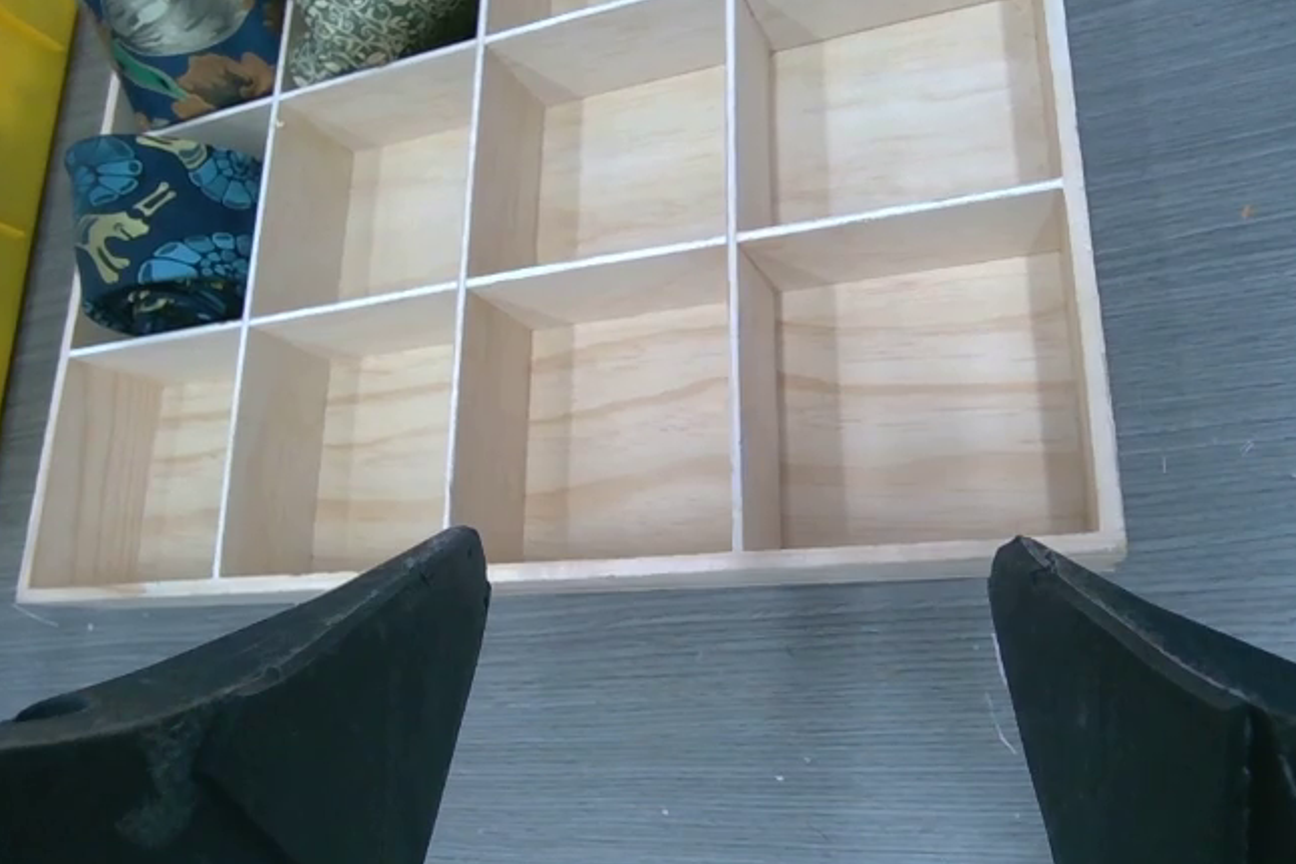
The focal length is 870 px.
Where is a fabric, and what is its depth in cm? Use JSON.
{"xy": [165, 191], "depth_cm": 36.9}
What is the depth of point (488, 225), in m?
0.348
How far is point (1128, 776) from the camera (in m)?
0.097
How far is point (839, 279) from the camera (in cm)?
32.5
